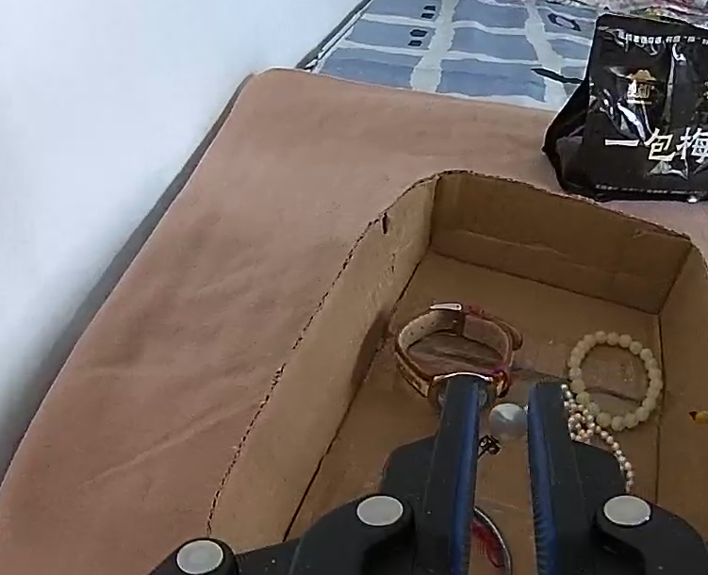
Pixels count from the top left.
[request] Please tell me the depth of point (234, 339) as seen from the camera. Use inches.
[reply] 13 inches
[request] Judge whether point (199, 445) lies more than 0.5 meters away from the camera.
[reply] no
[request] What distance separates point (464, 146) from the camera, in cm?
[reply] 49 centimeters
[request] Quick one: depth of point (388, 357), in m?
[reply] 0.30 meters
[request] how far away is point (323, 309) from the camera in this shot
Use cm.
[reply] 25 centimeters
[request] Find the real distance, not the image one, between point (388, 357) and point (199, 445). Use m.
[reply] 0.11 meters
